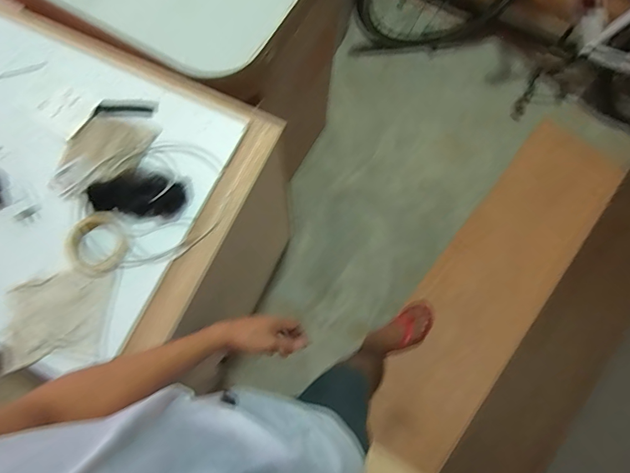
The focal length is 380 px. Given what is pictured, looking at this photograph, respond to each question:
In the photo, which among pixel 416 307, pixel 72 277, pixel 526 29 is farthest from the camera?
pixel 526 29

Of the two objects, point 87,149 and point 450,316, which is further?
point 450,316

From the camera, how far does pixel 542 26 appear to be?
5.441 ft

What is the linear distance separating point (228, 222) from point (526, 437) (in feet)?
4.294

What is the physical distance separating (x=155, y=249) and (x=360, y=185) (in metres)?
1.058

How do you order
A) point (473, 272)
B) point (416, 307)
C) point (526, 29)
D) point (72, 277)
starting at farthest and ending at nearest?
point (526, 29) → point (473, 272) → point (416, 307) → point (72, 277)

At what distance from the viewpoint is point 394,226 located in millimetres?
1546

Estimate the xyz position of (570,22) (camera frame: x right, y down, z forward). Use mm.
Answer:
(1054, -882, 1578)

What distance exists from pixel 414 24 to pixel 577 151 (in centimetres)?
89.2

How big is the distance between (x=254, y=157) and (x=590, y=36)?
149.1 cm

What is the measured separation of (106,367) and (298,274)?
1049mm

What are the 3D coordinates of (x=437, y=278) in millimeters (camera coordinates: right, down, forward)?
(474, 162, 1476)

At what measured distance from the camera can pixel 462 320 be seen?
55.79 inches

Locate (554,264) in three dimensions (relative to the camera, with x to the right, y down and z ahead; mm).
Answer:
(932, 109, 1489)

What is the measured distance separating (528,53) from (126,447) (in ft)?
6.881

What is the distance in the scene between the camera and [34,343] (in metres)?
0.603

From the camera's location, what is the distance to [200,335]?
21.14 inches

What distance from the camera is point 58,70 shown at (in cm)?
71.9

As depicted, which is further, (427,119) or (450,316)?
(427,119)

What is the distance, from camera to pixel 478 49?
1796 millimetres

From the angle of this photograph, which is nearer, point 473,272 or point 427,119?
point 473,272

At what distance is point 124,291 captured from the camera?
645 mm

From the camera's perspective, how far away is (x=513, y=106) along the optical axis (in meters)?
1.774
